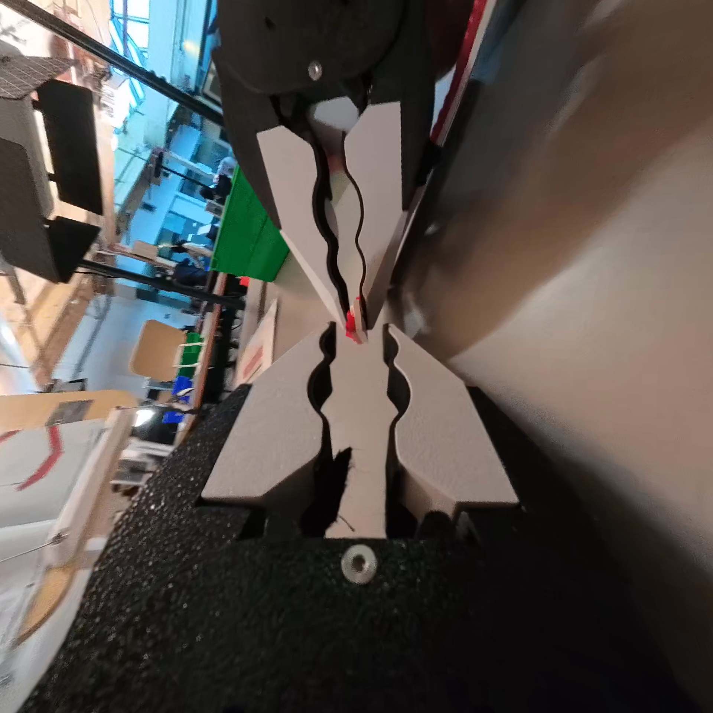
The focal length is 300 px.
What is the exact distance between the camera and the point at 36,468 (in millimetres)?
343

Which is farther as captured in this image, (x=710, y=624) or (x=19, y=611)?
(x=19, y=611)

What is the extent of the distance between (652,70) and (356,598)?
0.565 ft

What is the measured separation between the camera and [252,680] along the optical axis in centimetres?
3.9

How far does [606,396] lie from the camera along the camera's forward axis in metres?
0.090

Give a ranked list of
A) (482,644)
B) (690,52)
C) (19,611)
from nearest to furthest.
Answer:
1. (482,644)
2. (690,52)
3. (19,611)

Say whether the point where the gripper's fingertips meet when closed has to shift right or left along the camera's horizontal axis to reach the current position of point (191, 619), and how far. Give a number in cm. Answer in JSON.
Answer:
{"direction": "left", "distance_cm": 2.4}

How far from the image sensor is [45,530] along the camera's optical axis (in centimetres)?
29.8

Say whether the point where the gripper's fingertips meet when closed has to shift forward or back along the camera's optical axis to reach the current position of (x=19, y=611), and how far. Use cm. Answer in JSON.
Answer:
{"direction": "forward", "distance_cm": 9.7}

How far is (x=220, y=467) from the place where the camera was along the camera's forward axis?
2.72 inches

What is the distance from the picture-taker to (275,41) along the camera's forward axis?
0.384ft

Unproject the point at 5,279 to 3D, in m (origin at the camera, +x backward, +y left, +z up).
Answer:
(-4.157, 4.879, 1.066)

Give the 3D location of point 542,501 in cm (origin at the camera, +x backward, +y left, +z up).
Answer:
(-6.3, -3.9, -3.1)

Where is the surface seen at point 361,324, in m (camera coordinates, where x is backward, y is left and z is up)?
(-0.147, -0.002, 0.016)

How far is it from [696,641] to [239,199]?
1.577ft

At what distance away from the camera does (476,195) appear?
155mm

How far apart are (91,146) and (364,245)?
2.298ft

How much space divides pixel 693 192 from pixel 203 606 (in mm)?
149

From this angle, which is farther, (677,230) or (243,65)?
(243,65)

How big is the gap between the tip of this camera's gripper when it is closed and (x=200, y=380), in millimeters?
1742

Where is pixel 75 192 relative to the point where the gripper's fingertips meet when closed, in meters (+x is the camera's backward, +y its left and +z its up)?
(-0.441, 0.558, 0.311)

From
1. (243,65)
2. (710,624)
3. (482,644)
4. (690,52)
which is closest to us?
(482,644)

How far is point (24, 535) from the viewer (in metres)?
0.291

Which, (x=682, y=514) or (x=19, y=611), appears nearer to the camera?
(x=682, y=514)

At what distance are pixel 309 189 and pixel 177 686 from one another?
158 millimetres

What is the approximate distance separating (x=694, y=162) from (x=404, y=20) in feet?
0.357

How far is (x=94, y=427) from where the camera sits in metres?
0.394
